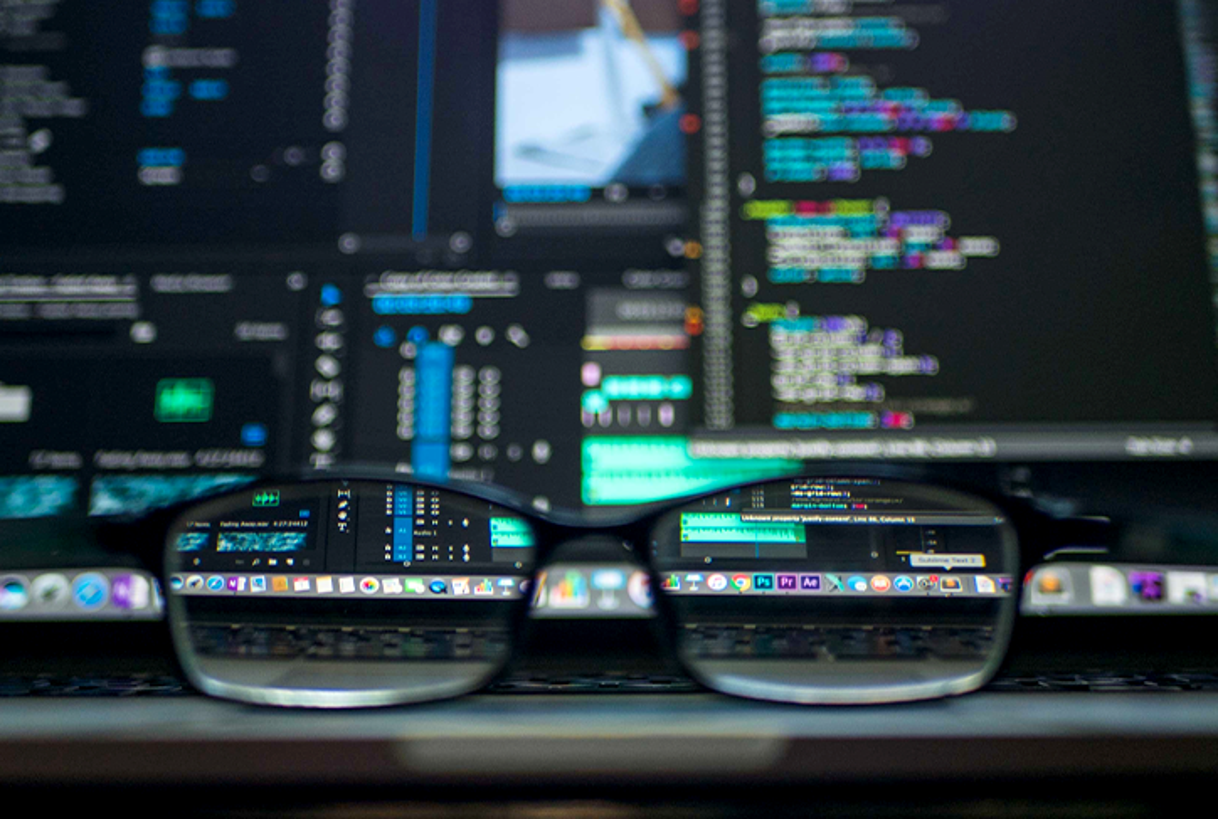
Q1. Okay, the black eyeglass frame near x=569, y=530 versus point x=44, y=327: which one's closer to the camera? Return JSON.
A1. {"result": "black eyeglass frame near x=569, y=530"}

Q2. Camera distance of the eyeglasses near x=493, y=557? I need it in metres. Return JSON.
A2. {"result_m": 0.105}

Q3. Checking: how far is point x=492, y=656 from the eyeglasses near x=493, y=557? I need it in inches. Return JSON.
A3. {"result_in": 0.5}

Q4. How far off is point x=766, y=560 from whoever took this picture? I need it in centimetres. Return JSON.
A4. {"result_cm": 10.7}

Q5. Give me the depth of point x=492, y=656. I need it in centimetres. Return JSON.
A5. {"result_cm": 10.0}

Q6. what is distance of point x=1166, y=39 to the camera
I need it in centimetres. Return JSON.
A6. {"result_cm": 14.8}

